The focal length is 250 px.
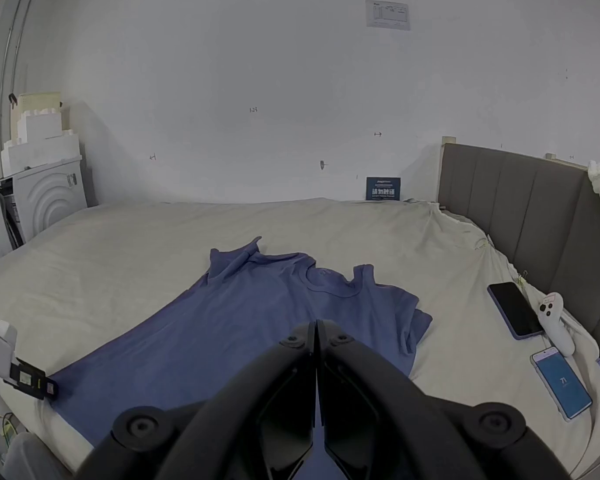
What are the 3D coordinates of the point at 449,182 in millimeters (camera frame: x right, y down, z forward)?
(648, -243, 929)

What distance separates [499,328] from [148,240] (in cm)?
102.3

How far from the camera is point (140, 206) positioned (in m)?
1.180

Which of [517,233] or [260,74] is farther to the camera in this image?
[260,74]

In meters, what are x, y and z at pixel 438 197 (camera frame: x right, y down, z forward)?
(0.669, -0.197, 1.067)

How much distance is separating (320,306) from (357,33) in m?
1.200

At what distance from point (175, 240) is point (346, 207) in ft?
2.301

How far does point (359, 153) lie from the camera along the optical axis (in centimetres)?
113.3

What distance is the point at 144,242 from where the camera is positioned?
76.8 centimetres

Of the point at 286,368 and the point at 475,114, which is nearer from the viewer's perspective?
the point at 286,368

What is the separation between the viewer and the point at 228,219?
0.976 metres

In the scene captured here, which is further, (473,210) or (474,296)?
(473,210)

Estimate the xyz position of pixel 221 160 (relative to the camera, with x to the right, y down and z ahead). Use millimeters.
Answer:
(-414, -408, 1217)

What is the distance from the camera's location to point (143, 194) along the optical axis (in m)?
1.350

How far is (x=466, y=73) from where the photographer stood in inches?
34.42

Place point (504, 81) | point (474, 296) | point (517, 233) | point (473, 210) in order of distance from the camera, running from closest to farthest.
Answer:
point (474, 296) → point (517, 233) → point (473, 210) → point (504, 81)

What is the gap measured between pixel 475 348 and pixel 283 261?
462 mm

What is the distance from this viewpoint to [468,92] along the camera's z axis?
0.915 m

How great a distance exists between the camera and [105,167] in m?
1.311

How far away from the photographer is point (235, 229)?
872 mm

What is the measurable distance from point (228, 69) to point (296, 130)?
0.485 metres

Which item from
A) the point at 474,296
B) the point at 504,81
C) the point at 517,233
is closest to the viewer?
the point at 474,296

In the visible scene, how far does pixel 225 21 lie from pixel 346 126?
0.868 meters
